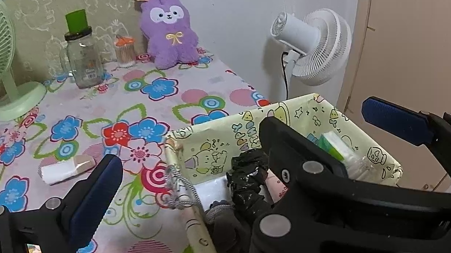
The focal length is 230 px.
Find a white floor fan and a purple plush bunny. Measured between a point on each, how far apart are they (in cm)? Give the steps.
White floor fan: at (317, 41), depth ≈ 68.9 cm
Purple plush bunny: at (164, 23), depth ≈ 55.0 cm
Offset in the image plane ≈ 47.8 cm
Depth offset = 68.9 - 55.0 = 13.9 cm
Straight-line distance = sqrt(offset in the image plane^2 + depth offset^2) = sqrt(47.8^2 + 13.9^2) = 49.8 cm
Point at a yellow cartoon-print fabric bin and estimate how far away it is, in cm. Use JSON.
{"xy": [201, 150], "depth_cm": 23.4}
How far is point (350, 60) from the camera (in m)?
1.09
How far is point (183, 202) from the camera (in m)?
0.15
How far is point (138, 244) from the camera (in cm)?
20.1
